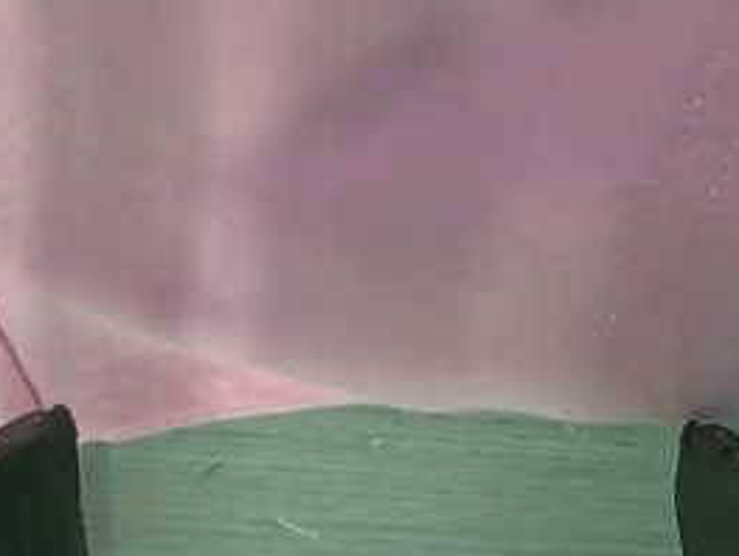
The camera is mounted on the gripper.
(1) The spot at (479, 102) is how far from the camera, in centimeters? Return JSON.
Solution: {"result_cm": 15.5}
(2) How far is the spot at (509, 363) from where the picture was taken, in centimeters? Return JSON.
Solution: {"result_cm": 17.5}
(3) How far is the spot at (172, 220) from me, looking through this camera, in centimeters? Return JSON.
Solution: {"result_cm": 16.6}
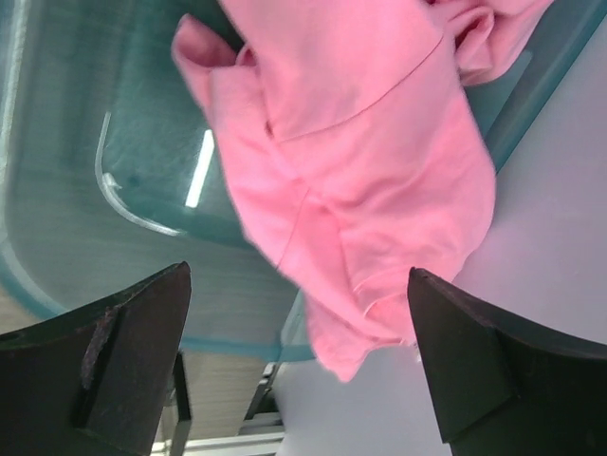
(4) The spot at (551, 279) is how far from the camera, in centimeters? Return JSON.
Solution: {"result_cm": 20.4}
(5) How far is the spot at (122, 21) from where the picture was taken, in centimeters? Return JSON.
Solution: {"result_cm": 20.2}
(6) How far is the spot at (541, 378) from me, looking through this camera, in centimeters? Return JSON.
Solution: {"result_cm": 6.5}
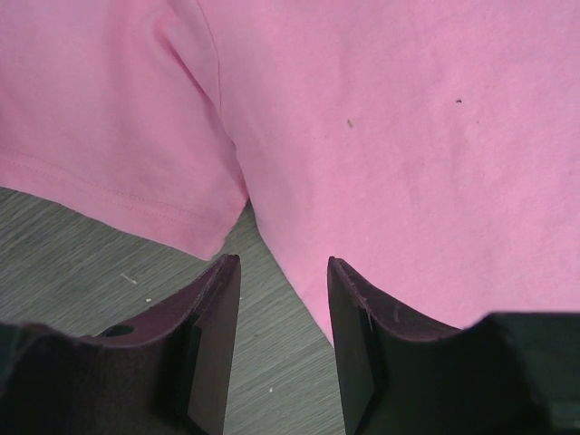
(7) The spot at (459, 258) is how far from the camera, in centimeters? Return JSON.
Solution: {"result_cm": 22.0}
(8) How far is the spot at (343, 237) from where the picture was taken, in centimeters? Return JSON.
Solution: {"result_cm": 21.3}
(9) How far is the spot at (206, 323) from me, looking through this camera, in centimeters? Return JSON.
Solution: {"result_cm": 8.7}
